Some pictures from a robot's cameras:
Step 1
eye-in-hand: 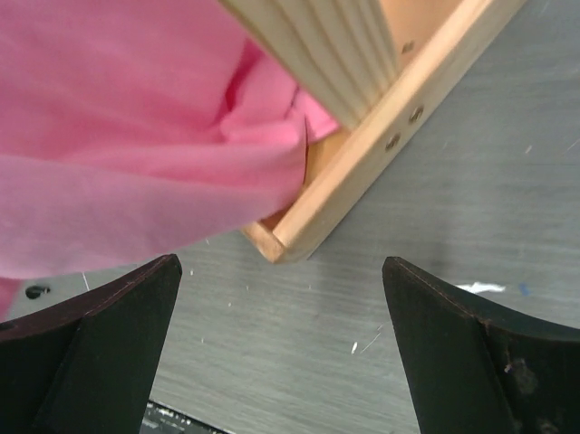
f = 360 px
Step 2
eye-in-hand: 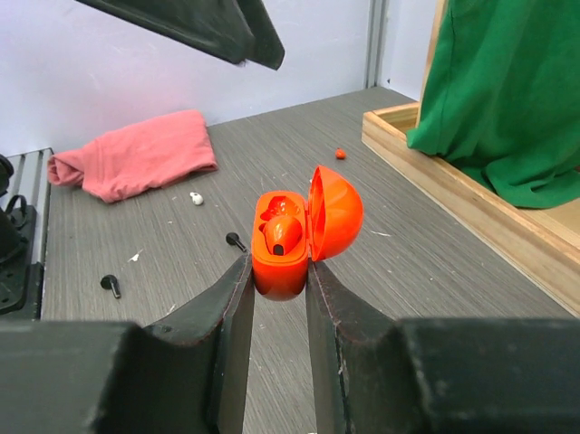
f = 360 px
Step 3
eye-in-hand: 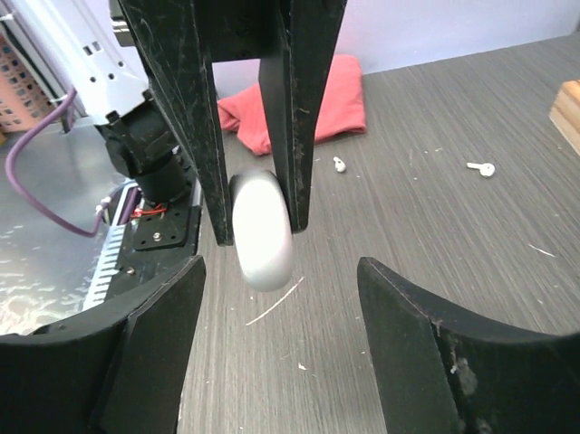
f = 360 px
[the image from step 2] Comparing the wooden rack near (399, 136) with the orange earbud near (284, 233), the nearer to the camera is the orange earbud.
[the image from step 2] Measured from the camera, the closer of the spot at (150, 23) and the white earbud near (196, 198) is the spot at (150, 23).
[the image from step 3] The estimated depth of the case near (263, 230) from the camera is 12.1 cm.
